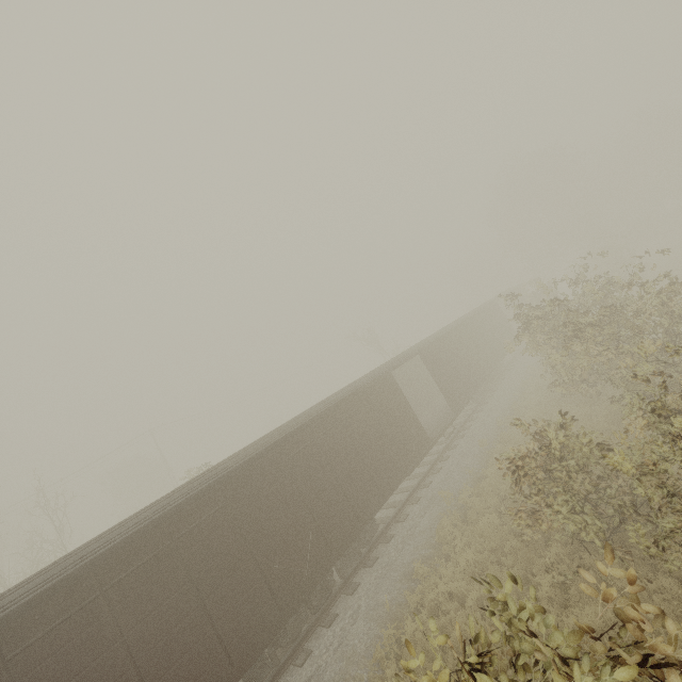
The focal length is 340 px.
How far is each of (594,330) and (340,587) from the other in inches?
420

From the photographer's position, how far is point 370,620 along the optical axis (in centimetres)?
849

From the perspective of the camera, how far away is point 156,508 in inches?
308

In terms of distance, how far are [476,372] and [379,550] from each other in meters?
12.3

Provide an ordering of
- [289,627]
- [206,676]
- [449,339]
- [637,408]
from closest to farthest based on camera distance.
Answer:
[637,408]
[206,676]
[289,627]
[449,339]

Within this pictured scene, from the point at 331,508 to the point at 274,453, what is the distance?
2.41 meters

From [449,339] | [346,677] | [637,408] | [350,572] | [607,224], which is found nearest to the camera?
[637,408]

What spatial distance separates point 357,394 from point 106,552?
329 inches

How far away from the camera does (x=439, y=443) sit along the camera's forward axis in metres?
17.6

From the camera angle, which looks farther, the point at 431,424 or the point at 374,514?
the point at 431,424

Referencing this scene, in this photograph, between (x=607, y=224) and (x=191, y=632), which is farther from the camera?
(x=607, y=224)

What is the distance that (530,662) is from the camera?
6.15 m

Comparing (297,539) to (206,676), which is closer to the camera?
(206,676)

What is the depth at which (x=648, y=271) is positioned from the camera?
109 feet

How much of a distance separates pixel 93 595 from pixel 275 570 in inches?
146

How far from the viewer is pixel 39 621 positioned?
18.5ft

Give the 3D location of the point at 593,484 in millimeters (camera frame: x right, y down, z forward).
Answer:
(4662, 2652, 6309)

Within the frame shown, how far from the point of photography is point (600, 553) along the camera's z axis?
6590 mm

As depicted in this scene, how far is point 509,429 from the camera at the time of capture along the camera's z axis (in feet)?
50.4
